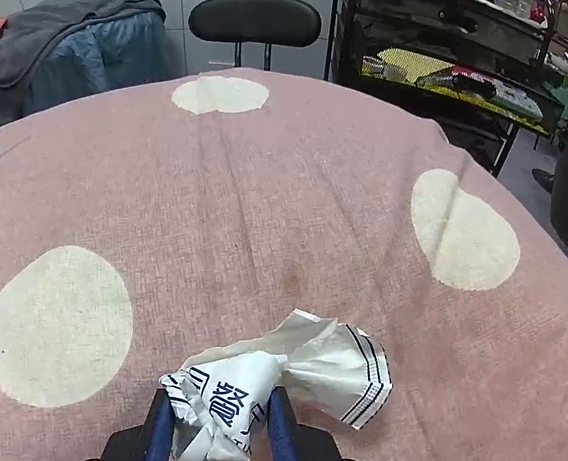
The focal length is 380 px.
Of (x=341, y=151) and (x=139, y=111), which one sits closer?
(x=341, y=151)

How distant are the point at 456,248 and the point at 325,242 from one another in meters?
0.064

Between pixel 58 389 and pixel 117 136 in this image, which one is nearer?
pixel 58 389

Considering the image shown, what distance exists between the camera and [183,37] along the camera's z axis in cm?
103.7

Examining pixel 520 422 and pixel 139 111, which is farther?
pixel 139 111

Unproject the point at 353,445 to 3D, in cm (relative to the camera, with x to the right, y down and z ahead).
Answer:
(3.0, 8.1, 13.0)

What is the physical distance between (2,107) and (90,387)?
0.589 metres

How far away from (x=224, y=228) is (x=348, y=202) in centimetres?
6.0

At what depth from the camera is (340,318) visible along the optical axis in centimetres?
15.2

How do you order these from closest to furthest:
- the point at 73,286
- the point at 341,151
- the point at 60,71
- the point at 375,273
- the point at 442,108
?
the point at 73,286 < the point at 375,273 < the point at 341,151 < the point at 60,71 < the point at 442,108

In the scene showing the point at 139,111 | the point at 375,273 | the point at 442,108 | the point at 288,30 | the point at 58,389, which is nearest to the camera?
the point at 58,389

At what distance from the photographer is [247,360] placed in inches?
4.45

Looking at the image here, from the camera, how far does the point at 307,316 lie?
0.431 feet

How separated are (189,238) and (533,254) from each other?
0.578 ft

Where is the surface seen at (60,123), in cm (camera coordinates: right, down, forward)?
(-15.7, -8.6, 23.8)

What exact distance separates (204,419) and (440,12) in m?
0.648

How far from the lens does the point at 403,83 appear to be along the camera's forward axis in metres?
0.487

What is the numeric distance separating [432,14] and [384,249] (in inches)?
21.42

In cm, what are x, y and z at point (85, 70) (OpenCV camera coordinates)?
(-33.4, -30.4, 57.6)

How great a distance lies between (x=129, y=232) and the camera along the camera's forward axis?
16.2 cm

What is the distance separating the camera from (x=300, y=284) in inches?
6.10

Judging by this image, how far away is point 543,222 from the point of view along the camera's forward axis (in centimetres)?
180.0

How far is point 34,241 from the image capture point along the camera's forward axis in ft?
0.511
